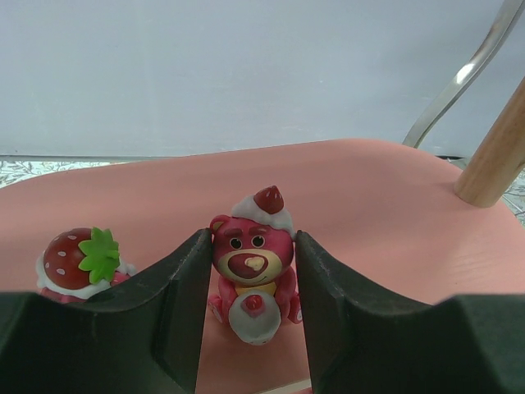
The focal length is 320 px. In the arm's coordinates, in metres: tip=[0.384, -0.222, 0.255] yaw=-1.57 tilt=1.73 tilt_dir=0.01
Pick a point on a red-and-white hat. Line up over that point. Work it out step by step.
Red-and-white hat: pixel (263, 207)
Where the gripper would land: (253, 238)
Offset right in the image ~ 0.003 m
Offset up in the image ~ 0.000 m
Image right, in the arm's axes = (cos(yaw), sin(yaw)) = (cos(-1.57), sin(-1.57)) = (0.001, -1.000)
Image up, in the arm's axes = (-sin(yaw), cos(yaw)) = (1.000, 0.001)
Move = offset right * image right + offset up * image up = 0.003 * (0.001, -1.000) + 0.000 * (1.000, 0.001) = (0.000, -0.003) m
New position = tip + move = (0.384, -0.222) + (0.000, -0.003) = (0.384, -0.225) m
Distance to move = sqrt(0.000**2 + (-0.003)**2) = 0.003 m
Lined up before moving (within 0.02 m)? 0.003 < 0.02, so yes
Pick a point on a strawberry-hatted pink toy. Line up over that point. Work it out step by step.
Strawberry-hatted pink toy: pixel (257, 295)
Where the gripper would land: (253, 238)
Offset right in the image ~ 0.003 m
Offset up in the image ~ -0.025 m
Image right, in the arm's axes = (cos(yaw), sin(yaw)) = (cos(-1.57), sin(-1.57)) = (0.001, -1.000)
Image up, in the arm's axes = (-sin(yaw), cos(yaw)) = (1.000, 0.001)
Move = offset right * image right + offset up * image up = 0.003 * (0.001, -1.000) + (-0.025) * (1.000, 0.001) = (-0.025, -0.003) m
New position = tip + move = (0.384, -0.222) + (-0.025, -0.003) = (0.359, -0.225) m
Distance to move = sqrt((-0.025)**2 + (-0.003)**2) = 0.025 m
Lined up before moving (within 0.02 m)? 0.025 >= 0.02, so no
